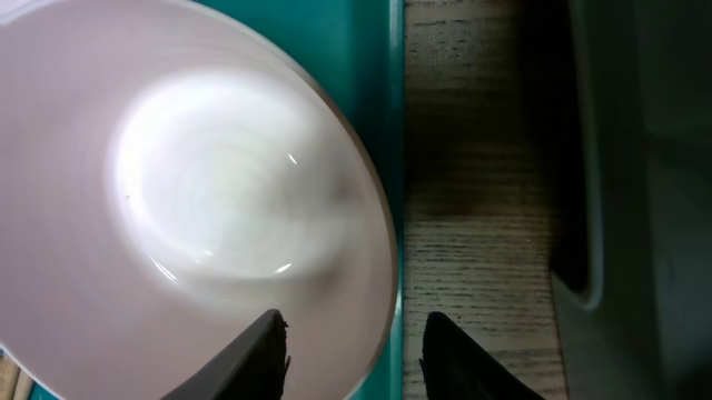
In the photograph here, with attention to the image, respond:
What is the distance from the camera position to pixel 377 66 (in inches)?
4.37

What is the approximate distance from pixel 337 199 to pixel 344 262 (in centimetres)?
2.1

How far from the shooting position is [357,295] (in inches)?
4.27

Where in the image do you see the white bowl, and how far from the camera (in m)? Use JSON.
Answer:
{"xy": [211, 211], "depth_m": 0.130}

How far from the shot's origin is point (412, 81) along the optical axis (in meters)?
0.113

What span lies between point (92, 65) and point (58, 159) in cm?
3.3

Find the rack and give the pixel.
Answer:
[640, 167]

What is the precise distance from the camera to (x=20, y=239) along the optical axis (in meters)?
0.103

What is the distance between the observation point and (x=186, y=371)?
119 millimetres

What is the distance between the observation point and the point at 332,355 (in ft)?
0.336

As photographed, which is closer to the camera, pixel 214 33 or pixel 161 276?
pixel 214 33

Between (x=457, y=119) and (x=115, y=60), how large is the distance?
3.91 inches

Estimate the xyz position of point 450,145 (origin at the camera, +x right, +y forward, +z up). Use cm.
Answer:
(3.1, 11.7, 1.7)

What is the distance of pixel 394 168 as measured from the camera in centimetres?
11.8

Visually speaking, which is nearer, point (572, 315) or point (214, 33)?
point (214, 33)

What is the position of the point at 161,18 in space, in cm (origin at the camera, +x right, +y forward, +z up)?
(-4.4, 8.2, 4.1)

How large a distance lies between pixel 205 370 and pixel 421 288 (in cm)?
8.6

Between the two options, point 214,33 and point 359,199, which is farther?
point 359,199

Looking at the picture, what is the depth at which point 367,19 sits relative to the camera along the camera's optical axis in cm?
10.8
